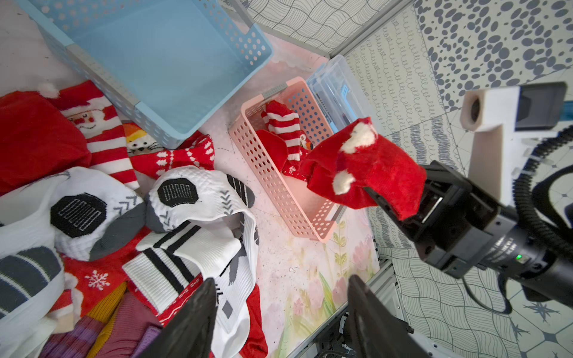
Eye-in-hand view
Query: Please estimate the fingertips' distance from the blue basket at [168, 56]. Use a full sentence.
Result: The distance from the fingertips to the blue basket at [168, 56] is 41.8 centimetres.
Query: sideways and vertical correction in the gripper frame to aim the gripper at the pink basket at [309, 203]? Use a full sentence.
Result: The sideways and vertical offset from the gripper's axis to the pink basket at [309, 203] is 6.8 centimetres to the right and 20.4 centimetres down.
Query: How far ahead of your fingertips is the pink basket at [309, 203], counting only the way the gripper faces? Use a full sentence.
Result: The along-axis distance from the fingertips to the pink basket at [309, 203] works out to 36.3 centimetres.
